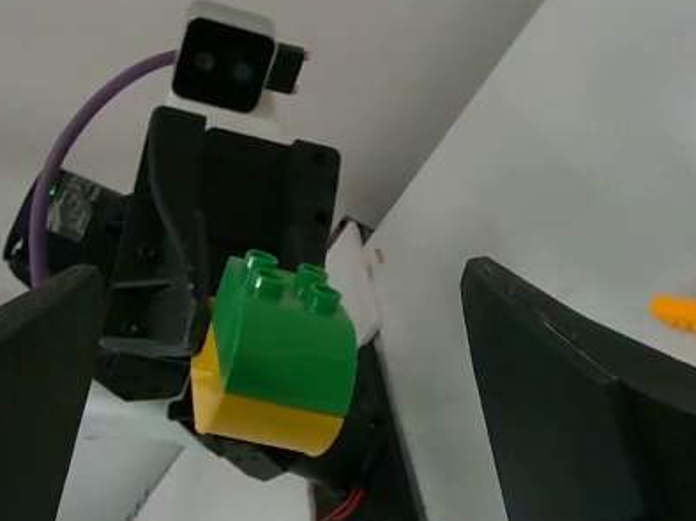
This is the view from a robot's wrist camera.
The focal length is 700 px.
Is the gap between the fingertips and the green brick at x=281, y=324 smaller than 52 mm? yes
